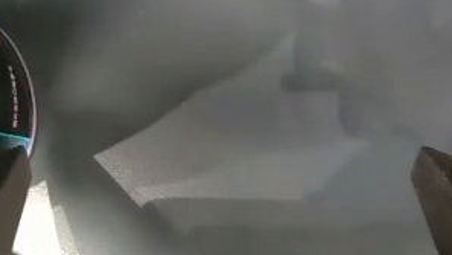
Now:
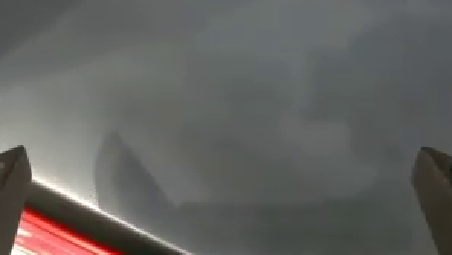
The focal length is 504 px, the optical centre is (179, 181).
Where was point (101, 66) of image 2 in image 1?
[211, 186]
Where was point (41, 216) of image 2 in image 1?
out of view
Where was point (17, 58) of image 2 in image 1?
[110, 170]
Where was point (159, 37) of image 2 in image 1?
[281, 154]
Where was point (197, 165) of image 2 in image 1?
out of view
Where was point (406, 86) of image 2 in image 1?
out of view
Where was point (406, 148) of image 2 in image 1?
out of view
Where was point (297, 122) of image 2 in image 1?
out of view
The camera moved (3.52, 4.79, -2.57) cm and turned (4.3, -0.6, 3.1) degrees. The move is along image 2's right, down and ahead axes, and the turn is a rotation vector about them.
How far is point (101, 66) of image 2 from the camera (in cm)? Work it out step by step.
Same point in image 1: (211, 186)
Lens distortion: small
Corrected for the turn = (211, 186) rotated by (-4.3, 0.6, -3.1) degrees = (218, 222)
Disparity in y = 222 - 66 = 156 px
Pixels from centre = 222 - 181 = 41 px
Depth = (focal length * move down - pixels from centre * move ahead) / disparity = (504 * 4.79 - 41 * (-2.57)) / 156 = (2414.16 - (-105.37)) / 156 = 2519.53 / 156 = 16.2 cm
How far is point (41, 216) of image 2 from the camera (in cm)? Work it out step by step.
Same point in image 1: out of view, so can't triangulate
Depth ≈ 16.3 cm
